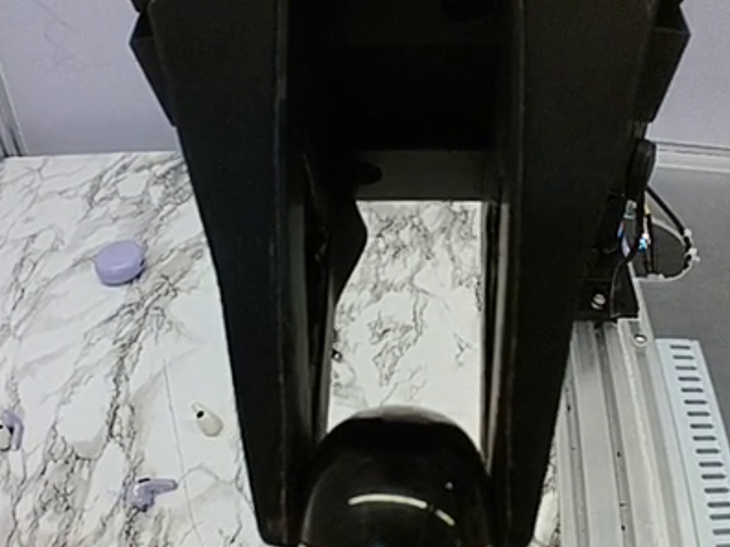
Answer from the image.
A string stretched from the spot at pixel (x=592, y=334) to the spot at pixel (x=688, y=225) would measure 19.7 centimetres.
The spot at pixel (x=592, y=334) sits 46.3 centimetres from the camera.
The real-world distance between the spot at pixel (x=78, y=312) and the spot at pixel (x=447, y=378) is approximately 32.8 centimetres.
In this image, the depth of the spot at pixel (x=447, y=378) is roughly 43.7 centimetres.
